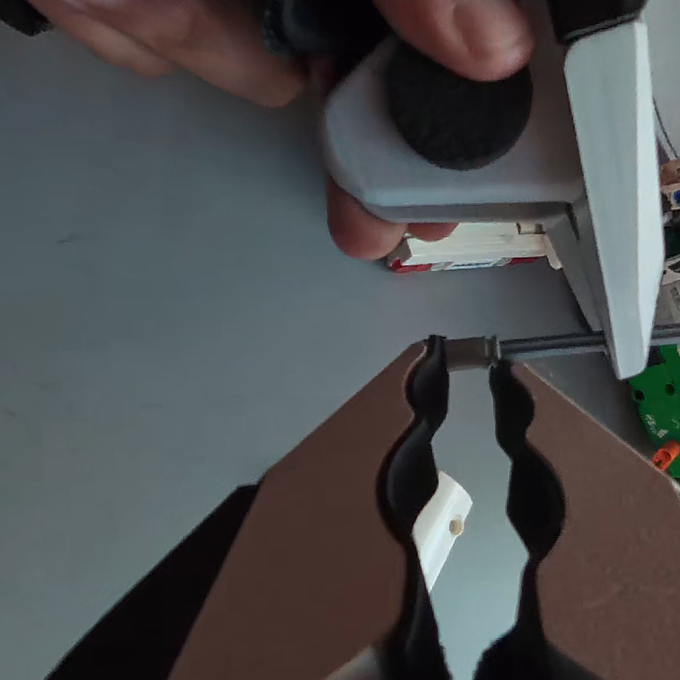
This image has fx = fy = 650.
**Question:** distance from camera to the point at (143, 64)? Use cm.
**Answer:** 15.3 centimetres

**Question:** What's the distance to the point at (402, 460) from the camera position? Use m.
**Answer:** 0.100 metres

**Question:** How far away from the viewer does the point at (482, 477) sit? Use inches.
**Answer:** 9.5 inches

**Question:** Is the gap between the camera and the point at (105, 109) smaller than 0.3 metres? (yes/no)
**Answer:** yes

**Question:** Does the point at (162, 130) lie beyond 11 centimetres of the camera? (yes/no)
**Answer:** yes

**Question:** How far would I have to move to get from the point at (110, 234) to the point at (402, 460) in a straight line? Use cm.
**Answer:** 13.6 centimetres

